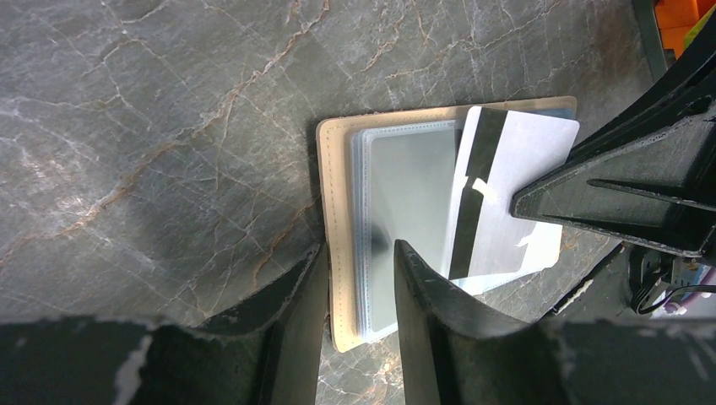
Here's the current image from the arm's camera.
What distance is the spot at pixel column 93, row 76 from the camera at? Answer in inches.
4.0 in.

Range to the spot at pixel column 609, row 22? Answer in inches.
8.3 in.

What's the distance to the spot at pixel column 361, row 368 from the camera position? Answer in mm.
182 mm.

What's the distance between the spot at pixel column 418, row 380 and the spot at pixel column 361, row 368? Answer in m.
0.107 m.

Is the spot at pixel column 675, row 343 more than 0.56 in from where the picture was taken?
Yep.

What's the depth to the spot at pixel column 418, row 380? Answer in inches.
3.3 in.

